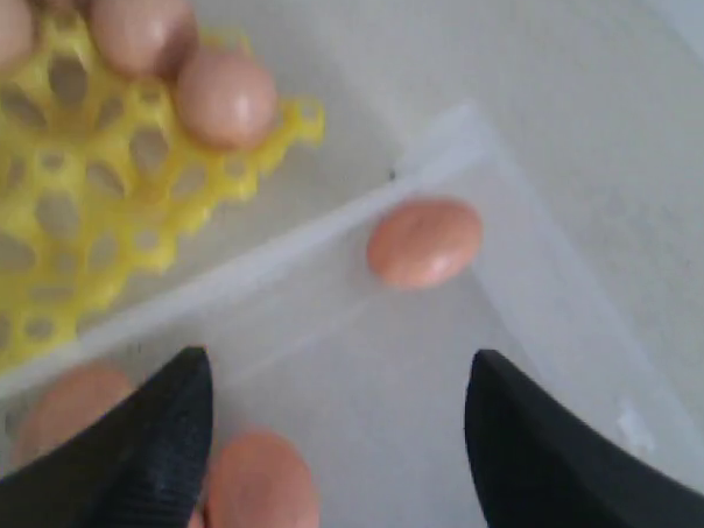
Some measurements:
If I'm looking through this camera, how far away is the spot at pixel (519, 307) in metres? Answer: 0.314
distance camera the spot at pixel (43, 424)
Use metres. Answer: 0.206
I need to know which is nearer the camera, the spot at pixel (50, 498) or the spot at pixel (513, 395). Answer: spot at pixel (50, 498)
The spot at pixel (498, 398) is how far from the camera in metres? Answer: 0.102
